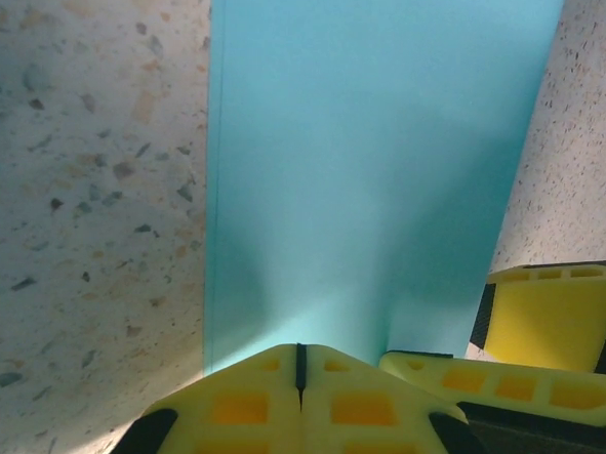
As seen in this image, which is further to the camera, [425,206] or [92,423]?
[425,206]

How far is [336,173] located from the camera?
99mm

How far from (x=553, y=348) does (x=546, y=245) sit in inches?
3.76

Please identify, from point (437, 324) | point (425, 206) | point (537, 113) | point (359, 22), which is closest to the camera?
point (359, 22)

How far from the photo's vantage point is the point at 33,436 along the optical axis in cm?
7.4

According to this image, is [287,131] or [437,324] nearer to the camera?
[287,131]

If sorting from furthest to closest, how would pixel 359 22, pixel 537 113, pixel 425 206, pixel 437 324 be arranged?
pixel 537 113 → pixel 437 324 → pixel 425 206 → pixel 359 22

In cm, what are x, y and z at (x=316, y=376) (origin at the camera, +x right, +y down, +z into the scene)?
(0.2, 2.8, 7.4)

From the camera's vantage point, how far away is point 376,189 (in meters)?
0.109

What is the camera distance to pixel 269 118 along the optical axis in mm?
83

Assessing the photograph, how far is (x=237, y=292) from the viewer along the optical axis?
9.3cm

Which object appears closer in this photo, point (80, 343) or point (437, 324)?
point (80, 343)

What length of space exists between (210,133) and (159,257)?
0.026 meters

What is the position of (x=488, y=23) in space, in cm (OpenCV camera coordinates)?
(5.6, -6.2, 12.0)

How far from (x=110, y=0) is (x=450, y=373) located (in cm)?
10.8

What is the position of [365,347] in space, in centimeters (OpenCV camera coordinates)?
(1.9, 3.8, 12.5)

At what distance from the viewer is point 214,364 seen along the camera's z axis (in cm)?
9.6

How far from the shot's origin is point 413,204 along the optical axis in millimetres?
120

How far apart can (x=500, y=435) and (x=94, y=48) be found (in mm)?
101

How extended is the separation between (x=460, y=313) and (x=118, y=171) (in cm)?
13.0

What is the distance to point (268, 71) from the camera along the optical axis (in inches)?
3.13

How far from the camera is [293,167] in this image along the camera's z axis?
3.58 inches

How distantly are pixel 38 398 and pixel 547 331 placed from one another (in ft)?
0.527
